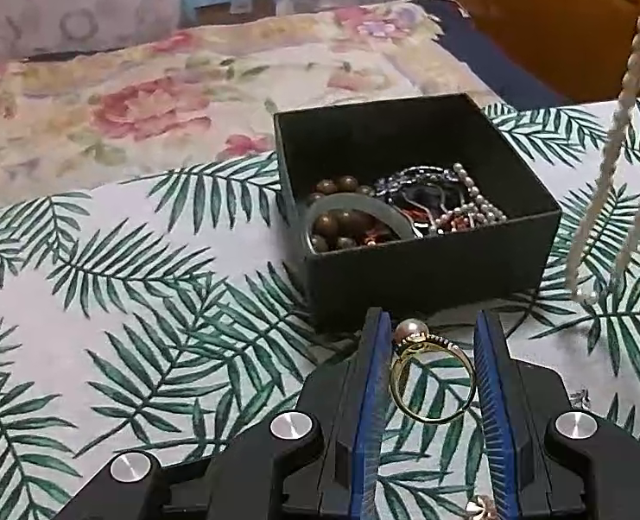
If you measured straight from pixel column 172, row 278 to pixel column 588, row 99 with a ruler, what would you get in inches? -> 64.2 in
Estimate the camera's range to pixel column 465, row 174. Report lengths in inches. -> 12.3 in
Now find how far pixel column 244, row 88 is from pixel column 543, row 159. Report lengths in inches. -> 34.0 in
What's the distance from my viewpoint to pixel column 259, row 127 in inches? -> 38.8 in
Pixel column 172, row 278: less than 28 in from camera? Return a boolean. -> true
